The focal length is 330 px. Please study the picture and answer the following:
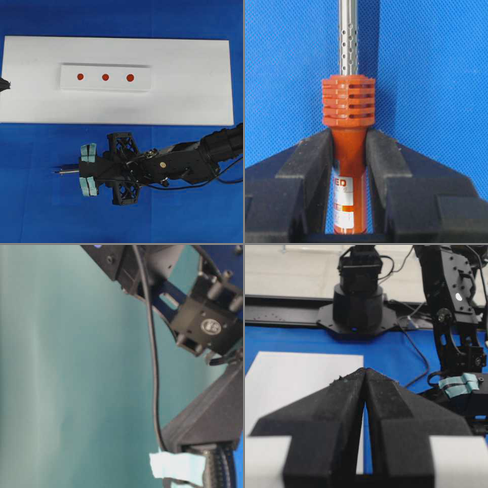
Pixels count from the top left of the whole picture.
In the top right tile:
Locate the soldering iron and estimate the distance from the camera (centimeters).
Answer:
(349, 151), 15.2 centimeters

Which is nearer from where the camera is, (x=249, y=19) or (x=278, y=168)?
(x=278, y=168)

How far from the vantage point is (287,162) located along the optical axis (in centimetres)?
9.9

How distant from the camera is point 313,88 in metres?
0.164

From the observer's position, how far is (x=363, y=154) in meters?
0.154

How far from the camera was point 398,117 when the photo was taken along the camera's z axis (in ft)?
0.556

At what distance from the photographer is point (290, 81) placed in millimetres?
163

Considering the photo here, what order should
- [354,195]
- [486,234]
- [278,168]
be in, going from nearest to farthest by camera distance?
1. [486,234]
2. [278,168]
3. [354,195]

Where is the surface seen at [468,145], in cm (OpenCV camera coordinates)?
(5.3, 1.3, 17.4)

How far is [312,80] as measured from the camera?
16.4 cm

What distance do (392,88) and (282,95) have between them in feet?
0.183

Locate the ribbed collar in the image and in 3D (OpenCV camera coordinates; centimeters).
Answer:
(348, 100), at (-0.8, -0.9, 14.7)

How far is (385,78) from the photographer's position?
168 millimetres

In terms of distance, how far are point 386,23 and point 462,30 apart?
0.039 metres

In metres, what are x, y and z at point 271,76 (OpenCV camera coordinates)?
(-0.047, -0.023, 0.162)

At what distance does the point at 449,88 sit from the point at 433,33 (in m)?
0.029

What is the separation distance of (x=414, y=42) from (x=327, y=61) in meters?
0.045

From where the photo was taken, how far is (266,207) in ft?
0.236

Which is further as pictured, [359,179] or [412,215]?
[359,179]
